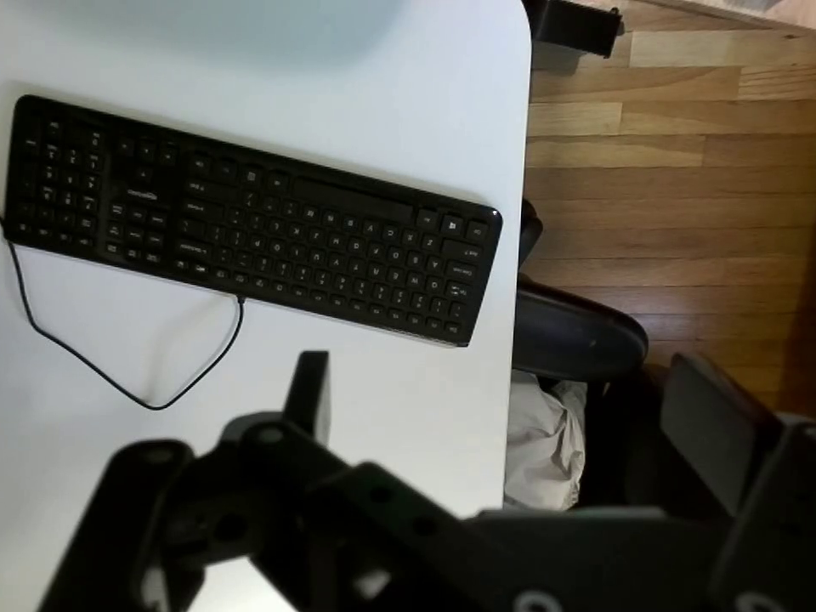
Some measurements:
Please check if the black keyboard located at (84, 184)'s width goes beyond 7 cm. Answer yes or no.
Yes
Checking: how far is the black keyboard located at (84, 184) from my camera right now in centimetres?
57.1 cm
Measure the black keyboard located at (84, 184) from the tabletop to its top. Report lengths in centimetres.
1.9 cm
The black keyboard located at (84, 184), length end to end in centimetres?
44.9 cm
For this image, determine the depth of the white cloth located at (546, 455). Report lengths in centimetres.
95.0 cm
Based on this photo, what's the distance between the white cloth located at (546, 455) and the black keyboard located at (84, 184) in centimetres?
73.0 cm
